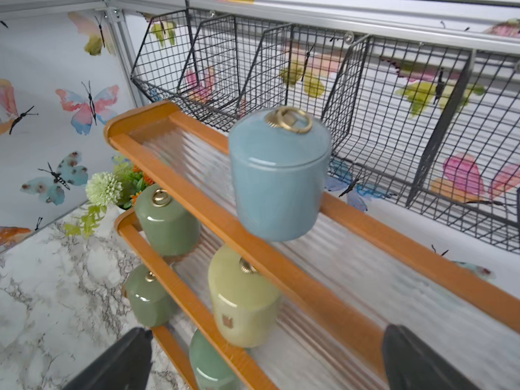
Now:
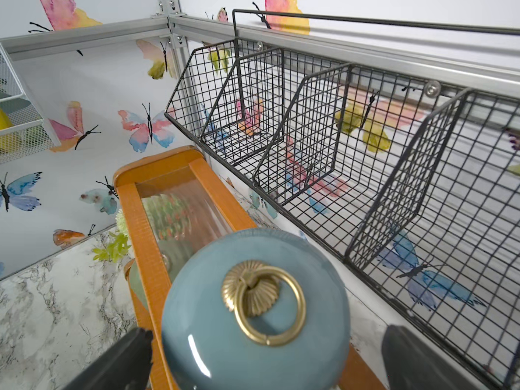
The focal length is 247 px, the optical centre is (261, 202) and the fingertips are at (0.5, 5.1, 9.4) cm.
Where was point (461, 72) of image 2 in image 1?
[364, 23]
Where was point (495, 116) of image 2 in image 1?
[385, 51]
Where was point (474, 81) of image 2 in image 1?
[372, 29]
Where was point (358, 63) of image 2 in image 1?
[298, 23]
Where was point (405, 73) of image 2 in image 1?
[331, 28]
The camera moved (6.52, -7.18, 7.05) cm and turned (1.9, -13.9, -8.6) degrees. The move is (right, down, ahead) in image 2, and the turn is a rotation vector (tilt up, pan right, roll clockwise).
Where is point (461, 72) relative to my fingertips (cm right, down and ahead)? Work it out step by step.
In image 1: (364, 23)
Lens distortion: small, but non-square pixels can throw off triangulation
Estimated depth ≈ 19.7 cm
Right of the camera ≈ 16.0 cm
Down from the camera ≈ -9.7 cm
From the fingertips = (right, down, depth) − fingertips = (16.0, -9.7, 19.7) − (0.5, 5.1, 9.4) = (15.5, -14.8, 10.3) cm
Would the fingertips close on that exact spot? no
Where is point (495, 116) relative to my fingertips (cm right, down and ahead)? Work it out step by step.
In image 1: (385, 51)
Lens distortion: small, but non-square pixels can throw off triangulation
Estimated depth ≈ 19.6 cm
Right of the camera ≈ 18.6 cm
Down from the camera ≈ -6.4 cm
From the fingertips = (right, down, depth) − fingertips = (18.6, -6.4, 19.6) − (0.5, 5.1, 9.4) = (18.1, -11.5, 10.2) cm
Would the fingertips close on that exact spot? no
